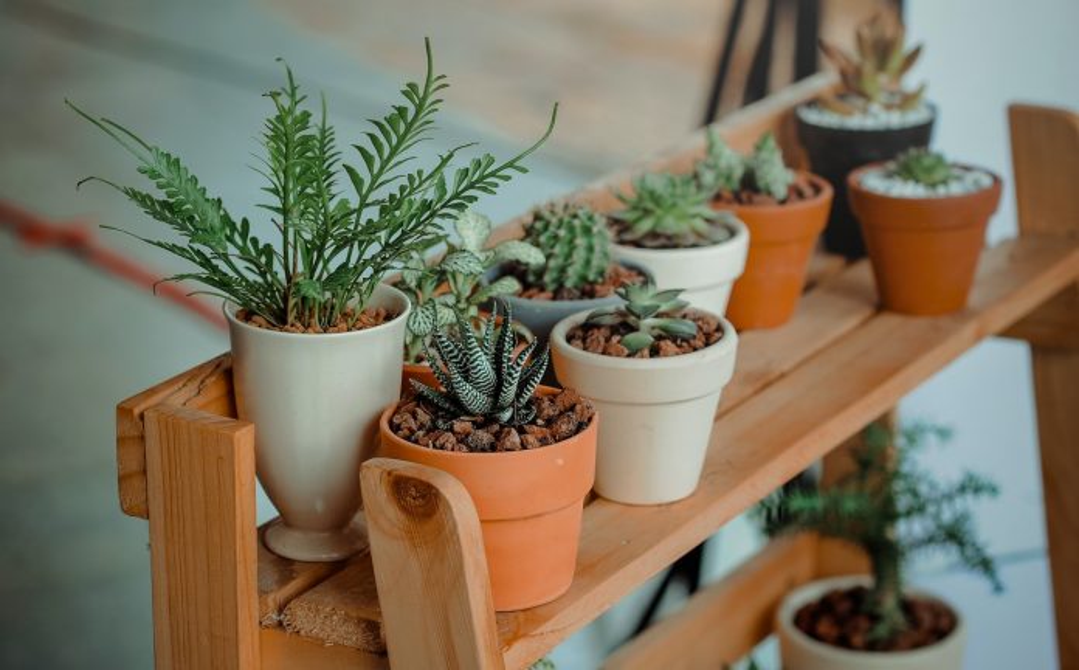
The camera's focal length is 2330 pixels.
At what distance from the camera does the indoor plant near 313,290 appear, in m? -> That's 1.168 m.
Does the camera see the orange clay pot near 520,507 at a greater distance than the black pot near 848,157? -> nope
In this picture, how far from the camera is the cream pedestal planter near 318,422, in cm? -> It's 120.3 cm away.
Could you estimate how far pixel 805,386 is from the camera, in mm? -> Around 1472 mm.
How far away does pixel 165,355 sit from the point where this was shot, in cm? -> It's roughly 216.3 cm from the lens.
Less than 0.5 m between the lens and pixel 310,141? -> nope
